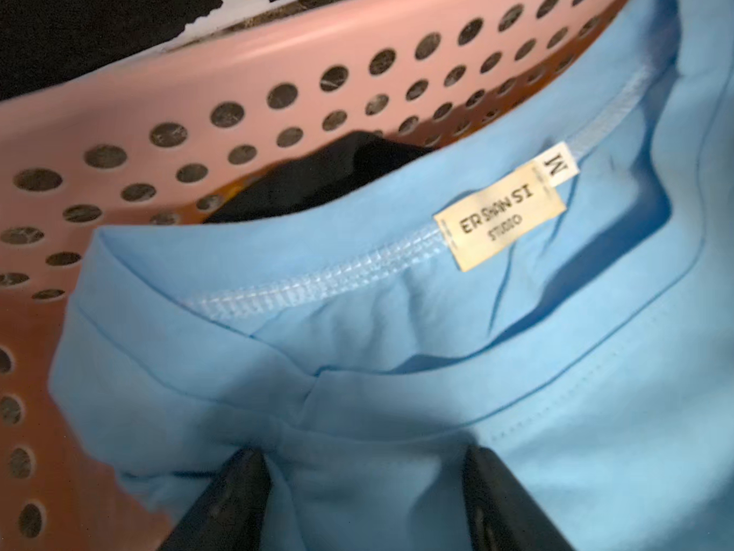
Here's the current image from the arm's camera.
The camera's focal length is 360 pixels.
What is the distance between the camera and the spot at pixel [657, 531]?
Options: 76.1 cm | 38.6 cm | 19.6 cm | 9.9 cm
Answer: 9.9 cm
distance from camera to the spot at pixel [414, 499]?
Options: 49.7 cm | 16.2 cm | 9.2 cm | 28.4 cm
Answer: 9.2 cm
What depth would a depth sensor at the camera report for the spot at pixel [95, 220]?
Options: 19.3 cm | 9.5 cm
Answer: 9.5 cm
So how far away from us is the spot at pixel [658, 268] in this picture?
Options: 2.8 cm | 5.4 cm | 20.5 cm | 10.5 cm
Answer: 10.5 cm
